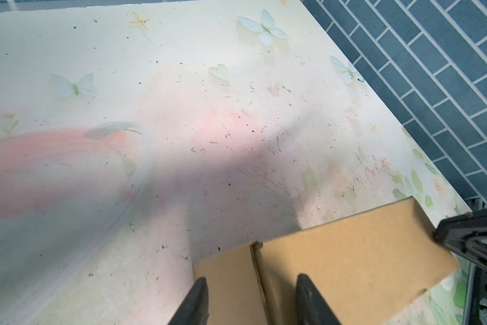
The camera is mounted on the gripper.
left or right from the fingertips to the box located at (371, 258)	right
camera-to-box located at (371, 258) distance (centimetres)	12.6
